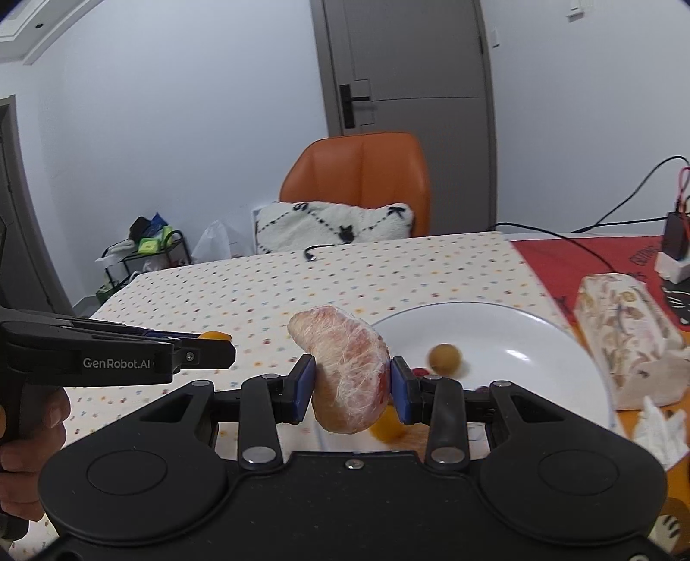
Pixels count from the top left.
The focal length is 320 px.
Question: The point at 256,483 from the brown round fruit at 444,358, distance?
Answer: approximately 21.2 cm

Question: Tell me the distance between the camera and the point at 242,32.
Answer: approximately 124.0 cm

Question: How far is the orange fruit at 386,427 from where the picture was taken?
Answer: approximately 19.6 cm

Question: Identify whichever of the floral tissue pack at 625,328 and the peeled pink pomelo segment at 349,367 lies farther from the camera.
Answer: the floral tissue pack

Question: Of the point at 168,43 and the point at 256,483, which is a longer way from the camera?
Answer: the point at 168,43

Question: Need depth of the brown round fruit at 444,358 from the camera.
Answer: approximately 24.0 cm

